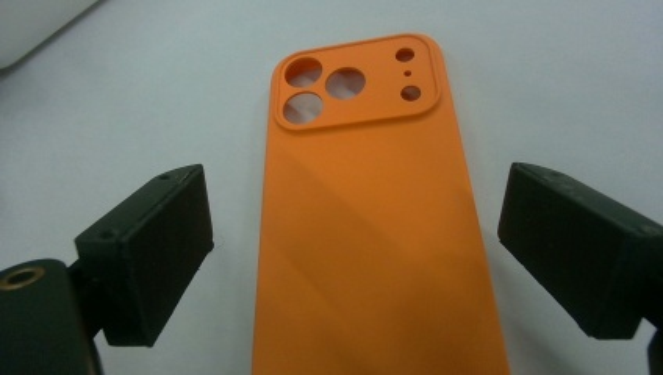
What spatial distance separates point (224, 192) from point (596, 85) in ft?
0.52

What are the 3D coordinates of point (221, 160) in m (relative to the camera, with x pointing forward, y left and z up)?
(0.153, 0.049, 0.012)

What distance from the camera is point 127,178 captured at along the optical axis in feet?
0.52

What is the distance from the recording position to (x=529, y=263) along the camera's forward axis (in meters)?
0.09

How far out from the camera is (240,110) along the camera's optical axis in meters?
0.16

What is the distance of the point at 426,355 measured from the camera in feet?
0.32

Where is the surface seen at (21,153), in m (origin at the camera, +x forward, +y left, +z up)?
(0.181, 0.166, 0.018)

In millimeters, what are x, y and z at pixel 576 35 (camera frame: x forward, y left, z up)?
(146, -106, 66)

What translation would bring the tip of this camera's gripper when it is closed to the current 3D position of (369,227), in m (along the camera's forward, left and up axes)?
(0.002, -0.004, -0.007)

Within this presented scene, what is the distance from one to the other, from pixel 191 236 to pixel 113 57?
0.17 meters

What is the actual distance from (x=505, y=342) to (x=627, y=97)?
10.5 centimetres

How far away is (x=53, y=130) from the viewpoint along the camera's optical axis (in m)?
0.18

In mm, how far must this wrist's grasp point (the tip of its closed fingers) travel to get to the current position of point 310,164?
28

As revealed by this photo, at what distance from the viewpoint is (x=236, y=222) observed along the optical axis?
0.454 ft

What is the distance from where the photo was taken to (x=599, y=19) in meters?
0.15

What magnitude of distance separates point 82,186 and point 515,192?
0.603ft

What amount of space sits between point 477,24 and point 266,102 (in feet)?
0.35

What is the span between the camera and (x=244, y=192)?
0.14m

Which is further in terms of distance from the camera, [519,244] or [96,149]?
[96,149]

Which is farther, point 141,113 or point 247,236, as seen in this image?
point 141,113

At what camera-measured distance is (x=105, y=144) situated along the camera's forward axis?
172 mm

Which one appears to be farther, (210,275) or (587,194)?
(210,275)

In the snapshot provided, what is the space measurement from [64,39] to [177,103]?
0.12 meters

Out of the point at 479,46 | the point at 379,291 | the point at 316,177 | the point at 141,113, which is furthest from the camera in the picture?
the point at 141,113

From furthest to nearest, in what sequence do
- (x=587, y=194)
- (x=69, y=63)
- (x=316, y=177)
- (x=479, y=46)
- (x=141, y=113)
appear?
(x=69, y=63) → (x=141, y=113) → (x=479, y=46) → (x=316, y=177) → (x=587, y=194)

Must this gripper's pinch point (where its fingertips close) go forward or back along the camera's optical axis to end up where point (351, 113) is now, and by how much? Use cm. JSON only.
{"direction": "forward", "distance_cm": 2.1}

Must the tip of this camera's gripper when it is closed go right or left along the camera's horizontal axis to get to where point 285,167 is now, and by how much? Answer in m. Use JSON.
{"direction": "left", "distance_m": 0.026}
